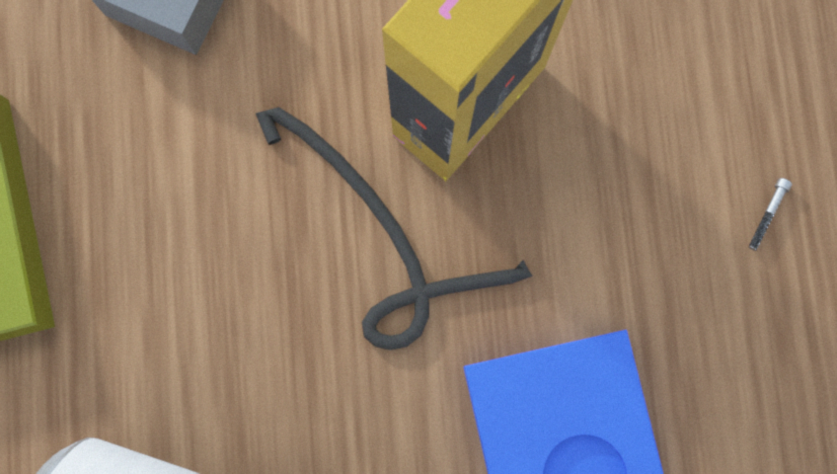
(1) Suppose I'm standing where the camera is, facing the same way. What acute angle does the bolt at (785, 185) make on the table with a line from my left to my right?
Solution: 62 deg
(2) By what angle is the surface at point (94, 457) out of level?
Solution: 69 deg
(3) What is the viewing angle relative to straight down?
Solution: 8 deg
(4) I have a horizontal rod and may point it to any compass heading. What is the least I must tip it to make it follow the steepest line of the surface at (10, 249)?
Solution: 0 deg
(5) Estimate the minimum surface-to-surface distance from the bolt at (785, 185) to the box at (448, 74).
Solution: 8.2 cm
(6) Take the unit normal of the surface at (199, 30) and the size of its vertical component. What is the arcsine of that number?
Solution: 0 deg
